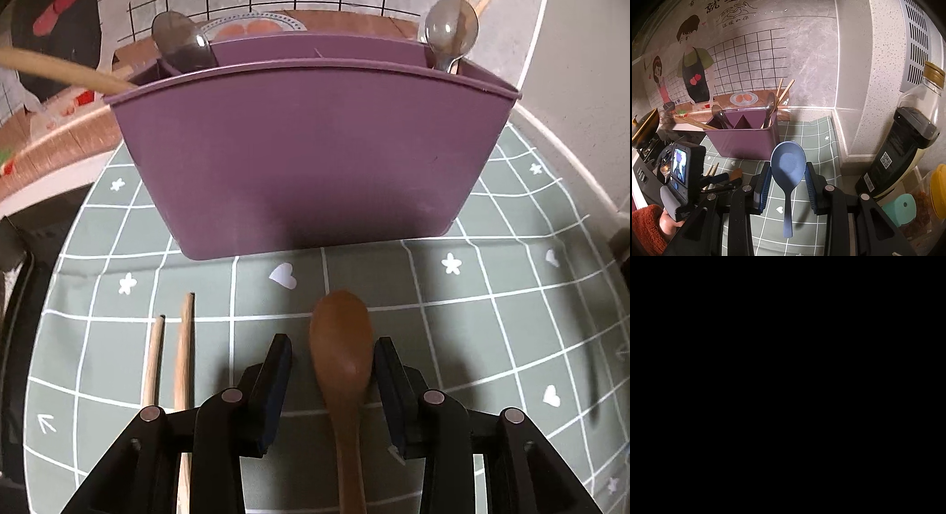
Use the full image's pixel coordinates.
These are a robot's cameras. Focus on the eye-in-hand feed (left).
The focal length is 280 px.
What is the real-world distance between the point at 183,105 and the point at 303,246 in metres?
0.099

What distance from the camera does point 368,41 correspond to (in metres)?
0.130

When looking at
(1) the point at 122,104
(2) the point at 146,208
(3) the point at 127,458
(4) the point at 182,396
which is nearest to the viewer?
(3) the point at 127,458

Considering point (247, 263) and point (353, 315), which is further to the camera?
point (247, 263)

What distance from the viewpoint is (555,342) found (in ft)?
0.400

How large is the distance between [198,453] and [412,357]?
4.15 inches

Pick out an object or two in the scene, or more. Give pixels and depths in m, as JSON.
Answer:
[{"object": "brown wooden spoon", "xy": [341, 339], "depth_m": 0.111}, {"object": "purple utensil caddy", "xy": [312, 157], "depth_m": 0.111}, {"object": "green checked mat", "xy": [465, 327], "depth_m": 0.133}]

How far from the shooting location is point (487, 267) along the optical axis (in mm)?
156

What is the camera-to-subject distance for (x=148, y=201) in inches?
7.42

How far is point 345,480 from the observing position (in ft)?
0.282

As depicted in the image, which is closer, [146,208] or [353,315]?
[353,315]

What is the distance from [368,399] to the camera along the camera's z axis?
0.113 metres

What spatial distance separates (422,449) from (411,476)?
0.051 m

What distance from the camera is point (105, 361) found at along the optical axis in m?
0.115

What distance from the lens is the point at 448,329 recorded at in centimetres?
13.2

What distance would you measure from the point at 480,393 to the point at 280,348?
0.334ft

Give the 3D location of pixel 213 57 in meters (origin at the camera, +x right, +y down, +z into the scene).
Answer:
(-0.059, -0.113, 0.121)

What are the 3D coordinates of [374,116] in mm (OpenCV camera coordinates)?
(22, -55, 98)
